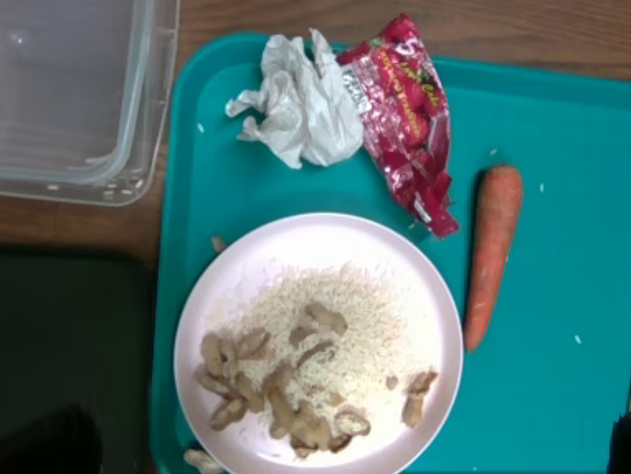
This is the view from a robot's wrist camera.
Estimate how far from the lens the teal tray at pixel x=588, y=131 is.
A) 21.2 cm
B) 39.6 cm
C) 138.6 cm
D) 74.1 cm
B
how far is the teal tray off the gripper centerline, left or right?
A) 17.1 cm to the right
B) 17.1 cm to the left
A
